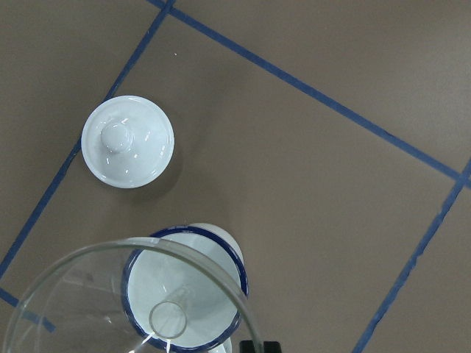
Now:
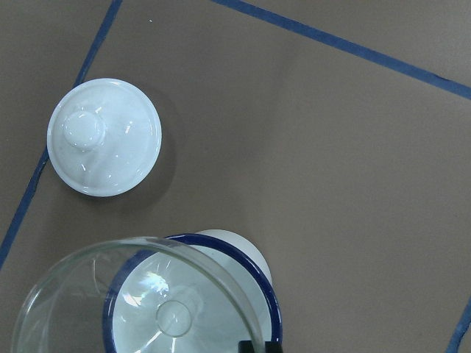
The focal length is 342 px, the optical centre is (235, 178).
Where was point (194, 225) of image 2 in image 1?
[190, 218]
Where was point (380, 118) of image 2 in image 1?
[340, 156]
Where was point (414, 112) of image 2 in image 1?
[365, 155]
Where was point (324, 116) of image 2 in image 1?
[299, 149]
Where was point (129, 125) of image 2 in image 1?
[148, 134]
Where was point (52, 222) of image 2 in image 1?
[76, 202]
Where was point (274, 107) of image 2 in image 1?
[262, 136]
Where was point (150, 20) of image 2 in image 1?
[174, 54]
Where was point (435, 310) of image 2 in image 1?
[359, 302]
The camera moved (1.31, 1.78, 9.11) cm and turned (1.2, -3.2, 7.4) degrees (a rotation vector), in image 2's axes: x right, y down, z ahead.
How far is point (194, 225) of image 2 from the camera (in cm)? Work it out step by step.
Match in image 1: (190, 218)
Lens distortion: small
With the camera's turn undone = (190, 218) rotated by (-1.2, 3.2, -7.4) degrees = (215, 229)
Disparity in x = 215 - 194 = 21 px
Pixels from centre = 215 - 235 = -20 px
Depth = (focal length × move right - pixels from centre × move ahead) / disparity = (342 × 1.31 - (-20) × 9.11) / 21 = (448.02 - (-182.2)) / 21 = 630.22 / 21 = 30.0 cm
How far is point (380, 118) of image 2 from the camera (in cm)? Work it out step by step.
Match in image 1: (340, 156)
Lens distortion: small
With the camera's turn undone = (340, 156) rotated by (-1.2, 3.2, -7.4) degrees = (358, 148)
Disparity in y = 148 - 118 = 30 px
Pixels from centre = 148 - 178 = -30 px
Depth = (focal length × move down - pixels from centre × move ahead) / disparity = (342 × 1.78 - (-30) × 9.11) / 30 = (608.76 - (-273.3)) / 30 = 882.06 / 30 = 29.4 cm
